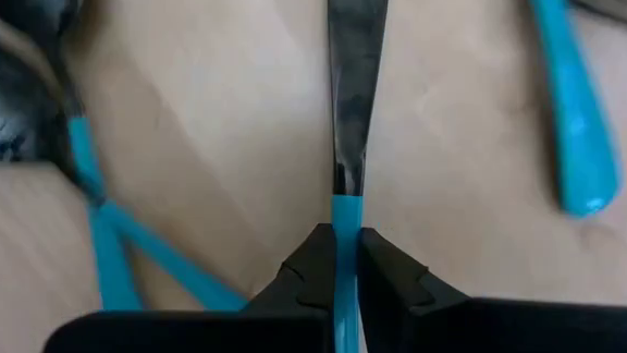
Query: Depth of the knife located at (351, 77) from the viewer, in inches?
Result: 4.2
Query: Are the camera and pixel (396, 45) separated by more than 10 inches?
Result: no
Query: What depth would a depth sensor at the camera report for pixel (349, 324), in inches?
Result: 3.9
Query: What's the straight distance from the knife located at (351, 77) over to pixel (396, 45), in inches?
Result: 0.8
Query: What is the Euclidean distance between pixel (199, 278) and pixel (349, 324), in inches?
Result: 2.0
